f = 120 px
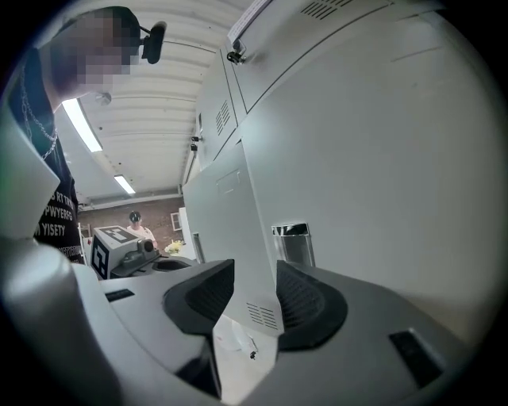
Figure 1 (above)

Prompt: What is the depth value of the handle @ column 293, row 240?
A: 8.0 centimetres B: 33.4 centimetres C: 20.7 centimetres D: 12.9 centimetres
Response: D

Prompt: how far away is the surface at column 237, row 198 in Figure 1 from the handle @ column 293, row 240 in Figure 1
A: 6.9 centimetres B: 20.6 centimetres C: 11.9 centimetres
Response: C

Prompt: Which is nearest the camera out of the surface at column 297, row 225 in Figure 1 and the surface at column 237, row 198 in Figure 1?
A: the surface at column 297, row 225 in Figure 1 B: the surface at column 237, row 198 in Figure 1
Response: A

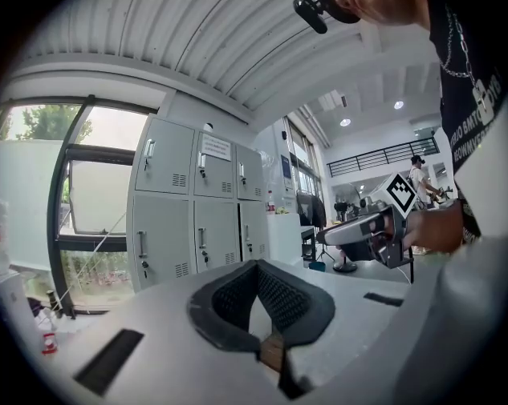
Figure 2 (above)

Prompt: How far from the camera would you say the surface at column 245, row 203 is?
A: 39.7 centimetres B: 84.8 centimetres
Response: B

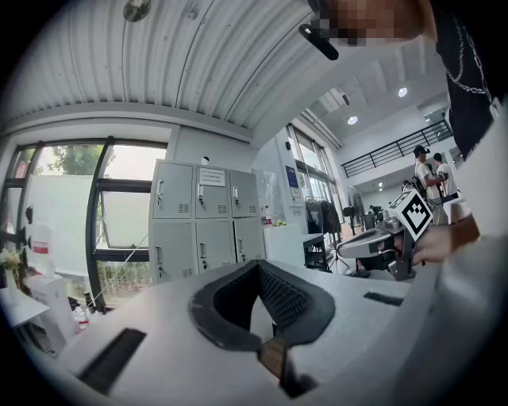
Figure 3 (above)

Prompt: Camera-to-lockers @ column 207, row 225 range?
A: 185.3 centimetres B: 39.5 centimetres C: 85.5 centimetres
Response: C

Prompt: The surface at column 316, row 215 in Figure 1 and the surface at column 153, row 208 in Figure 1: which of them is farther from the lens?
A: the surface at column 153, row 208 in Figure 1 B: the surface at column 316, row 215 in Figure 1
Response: A

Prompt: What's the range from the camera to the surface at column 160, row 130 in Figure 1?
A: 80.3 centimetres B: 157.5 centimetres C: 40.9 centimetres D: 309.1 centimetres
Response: B

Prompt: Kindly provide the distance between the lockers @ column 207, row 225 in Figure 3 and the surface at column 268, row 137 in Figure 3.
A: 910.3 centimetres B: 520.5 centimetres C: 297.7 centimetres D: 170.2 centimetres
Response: D

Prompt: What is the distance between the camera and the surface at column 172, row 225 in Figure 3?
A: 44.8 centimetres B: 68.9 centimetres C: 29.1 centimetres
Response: B

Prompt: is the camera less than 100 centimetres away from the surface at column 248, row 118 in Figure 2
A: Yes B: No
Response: B

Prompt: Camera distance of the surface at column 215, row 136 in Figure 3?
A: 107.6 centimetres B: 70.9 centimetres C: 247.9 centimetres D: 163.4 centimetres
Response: D

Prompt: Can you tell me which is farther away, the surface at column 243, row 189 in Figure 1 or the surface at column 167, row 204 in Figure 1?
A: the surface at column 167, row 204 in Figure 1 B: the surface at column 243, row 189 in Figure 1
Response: A

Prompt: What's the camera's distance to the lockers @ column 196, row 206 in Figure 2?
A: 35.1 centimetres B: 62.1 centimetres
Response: B

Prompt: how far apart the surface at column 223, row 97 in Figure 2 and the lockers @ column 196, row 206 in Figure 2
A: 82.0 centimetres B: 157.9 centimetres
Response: B

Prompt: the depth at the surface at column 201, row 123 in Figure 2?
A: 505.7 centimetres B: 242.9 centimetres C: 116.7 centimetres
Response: C

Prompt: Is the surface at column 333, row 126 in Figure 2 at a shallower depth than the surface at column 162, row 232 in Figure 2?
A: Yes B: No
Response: B

